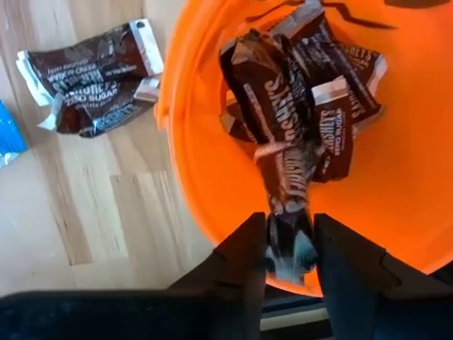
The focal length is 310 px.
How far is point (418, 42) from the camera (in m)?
0.162
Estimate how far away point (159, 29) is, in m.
0.188
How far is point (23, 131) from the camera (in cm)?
19.4
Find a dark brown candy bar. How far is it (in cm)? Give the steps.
Location: (116, 56)
Opposite edges: (25, 80), (156, 45)
Span in the image = sqrt((156 - 25)^2 + (80 - 45)^2) = 136 px
True span: about 7.9 cm
Depth = focal length * true span / span in the image = 310 * 7.9 / 136 = 18.0 cm
